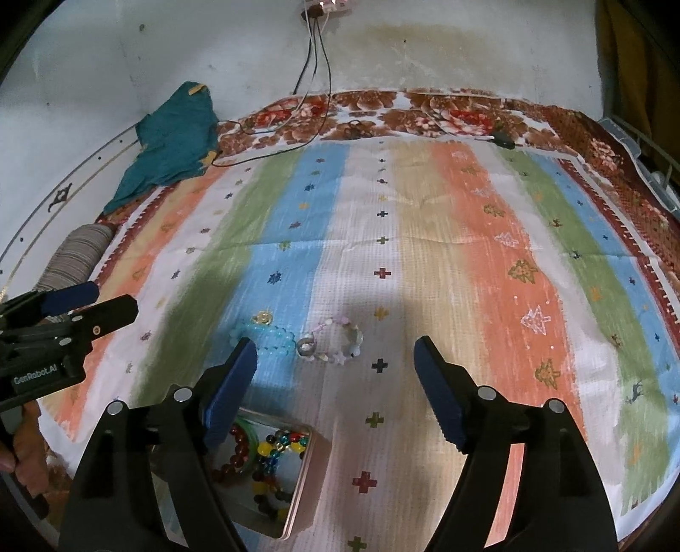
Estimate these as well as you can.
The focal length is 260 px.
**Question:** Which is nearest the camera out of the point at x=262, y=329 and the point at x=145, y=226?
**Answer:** the point at x=262, y=329

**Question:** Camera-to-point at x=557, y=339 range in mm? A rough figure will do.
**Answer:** 213 millimetres

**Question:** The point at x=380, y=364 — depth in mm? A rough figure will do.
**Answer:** 240 millimetres

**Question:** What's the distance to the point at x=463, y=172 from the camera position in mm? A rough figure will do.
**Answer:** 451 millimetres

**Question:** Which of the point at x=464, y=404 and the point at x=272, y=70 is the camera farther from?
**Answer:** the point at x=272, y=70

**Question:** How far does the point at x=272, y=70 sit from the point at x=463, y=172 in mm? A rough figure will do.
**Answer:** 792 millimetres

